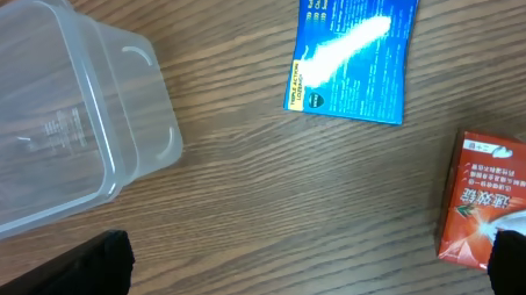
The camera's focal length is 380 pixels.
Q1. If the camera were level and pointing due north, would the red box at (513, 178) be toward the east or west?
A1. East.

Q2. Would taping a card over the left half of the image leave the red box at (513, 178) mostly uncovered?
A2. Yes.

